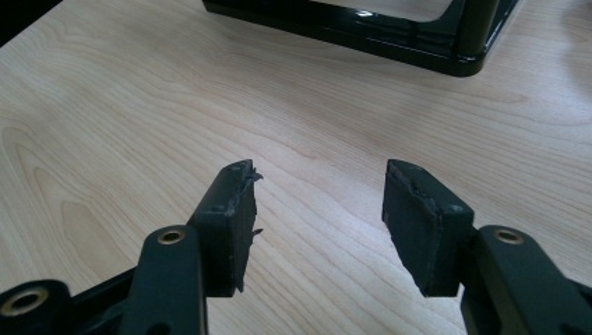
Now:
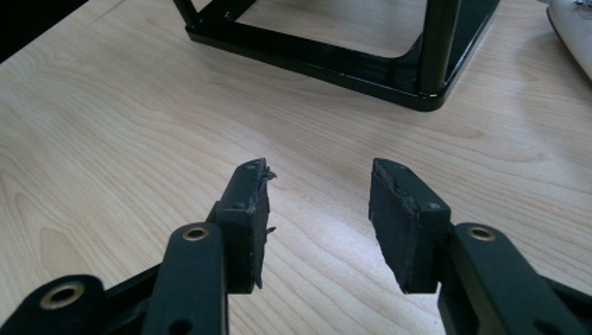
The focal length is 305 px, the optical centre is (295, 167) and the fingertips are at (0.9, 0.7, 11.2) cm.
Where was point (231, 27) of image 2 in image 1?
out of view
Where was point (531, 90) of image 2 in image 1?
[580, 51]
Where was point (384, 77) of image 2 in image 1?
[418, 42]
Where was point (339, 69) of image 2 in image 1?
[368, 34]
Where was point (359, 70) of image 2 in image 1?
[390, 35]
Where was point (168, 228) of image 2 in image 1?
[192, 199]
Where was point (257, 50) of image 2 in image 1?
[279, 19]
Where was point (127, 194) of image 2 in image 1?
[148, 166]
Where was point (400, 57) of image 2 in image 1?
[434, 21]
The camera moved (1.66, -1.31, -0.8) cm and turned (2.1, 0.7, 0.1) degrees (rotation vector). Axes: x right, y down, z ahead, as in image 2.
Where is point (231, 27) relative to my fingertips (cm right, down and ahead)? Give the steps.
Same point in image 1: out of view, so can't triangulate
Depth by eye ≈ 29.9 cm
Right of the camera = (x - centre x) × depth / focal length = (231 - 295) × 29.9 / 305 = -6.3 cm
Down from the camera = (y - centre y) × depth / focal length = (27 - 167) × 29.9 / 305 = -13.7 cm
From the fingertips = (right, down, depth) - fingertips = (-6.3, -13.7, 29.9) - (0.9, 0.7, 11.2) = (-7.2, -14.4, 18.7) cm
If I closed now, would that point be between the fingertips? no
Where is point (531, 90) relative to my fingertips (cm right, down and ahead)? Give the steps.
Same point in image 1: (580, 51)
Lens distortion: small
Without the rotation = (580, 51) rotated by (-2.1, -0.7, -0.1) degrees = (569, 64)
Disparity in x = 569 - 531 = 38 px
Pixels from centre = 569 - 295 = 274 px
Depth = (focal length × move right - pixels from centre × move ahead) / disparity = (305 × 1.66 - 274 × (-0.8)) / 38 = (506.3 - (-219.2)) / 38 = 725.5 / 38 = 19.1 cm
Right of the camera ≈ 15.0 cm
Down from the camera ≈ -4.9 cm
From the fingertips = (right, down, depth) - fingertips = (15.0, -4.9, 19.1) - (0.9, 0.7, 11.2) = (14.1, -5.6, 7.9) cm
If I closed now, would that point be between the fingertips? no
